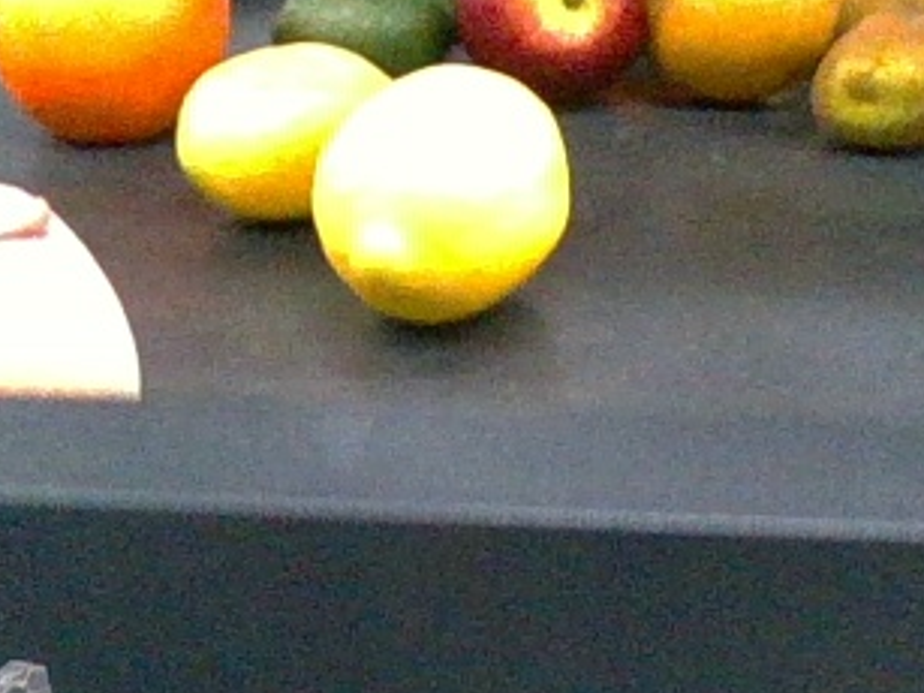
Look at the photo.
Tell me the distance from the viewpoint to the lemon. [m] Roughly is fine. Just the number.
0.32
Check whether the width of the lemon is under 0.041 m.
No
